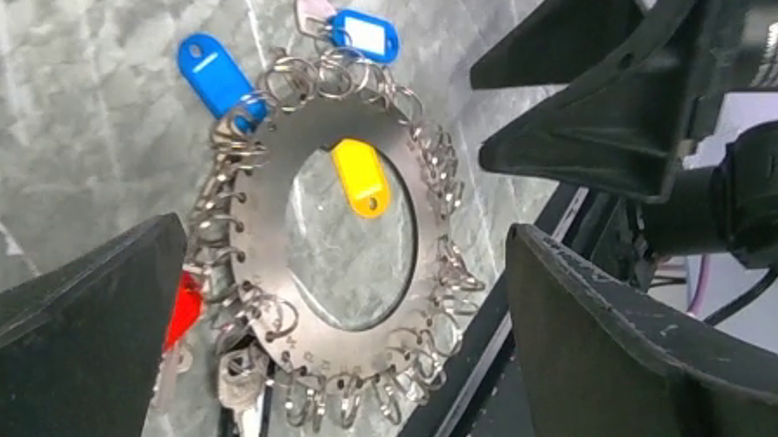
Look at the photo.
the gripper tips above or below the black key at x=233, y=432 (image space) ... above
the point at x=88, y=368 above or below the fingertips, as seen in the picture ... below
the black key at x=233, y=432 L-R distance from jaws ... 4 centimeters to the left
